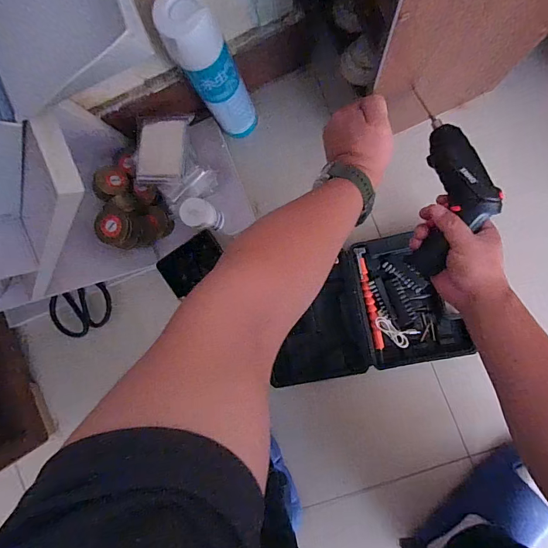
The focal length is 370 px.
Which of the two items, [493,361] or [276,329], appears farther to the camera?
[493,361]

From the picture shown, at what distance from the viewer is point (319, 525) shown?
63.2 centimetres

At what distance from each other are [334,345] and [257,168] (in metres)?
0.338

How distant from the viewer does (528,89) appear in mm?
631

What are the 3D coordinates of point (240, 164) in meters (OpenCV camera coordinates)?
(-0.059, -0.192, 0.653)

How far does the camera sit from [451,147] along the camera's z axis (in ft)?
1.425

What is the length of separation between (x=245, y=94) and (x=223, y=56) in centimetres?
10.7

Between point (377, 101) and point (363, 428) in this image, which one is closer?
point (377, 101)

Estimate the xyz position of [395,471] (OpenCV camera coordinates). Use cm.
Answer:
(21.3, 34.4, 64.9)

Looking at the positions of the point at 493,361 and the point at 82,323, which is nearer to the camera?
the point at 493,361

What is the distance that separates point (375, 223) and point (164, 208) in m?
0.361

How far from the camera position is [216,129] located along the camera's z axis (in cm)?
63.0

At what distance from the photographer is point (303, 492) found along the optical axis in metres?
0.648

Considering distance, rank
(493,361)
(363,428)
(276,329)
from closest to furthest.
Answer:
(276,329), (493,361), (363,428)

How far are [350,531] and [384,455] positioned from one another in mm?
136

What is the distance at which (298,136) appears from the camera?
0.663 meters

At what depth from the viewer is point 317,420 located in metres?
0.687

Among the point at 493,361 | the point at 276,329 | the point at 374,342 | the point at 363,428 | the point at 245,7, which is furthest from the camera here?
the point at 363,428

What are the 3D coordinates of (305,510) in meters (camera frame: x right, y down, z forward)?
(0.055, 0.406, 0.639)

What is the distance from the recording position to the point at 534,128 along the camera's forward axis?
0.663 m

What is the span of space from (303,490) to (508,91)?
30.87 inches

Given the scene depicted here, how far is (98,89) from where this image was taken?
21.05 inches

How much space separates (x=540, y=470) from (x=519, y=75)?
0.613 m
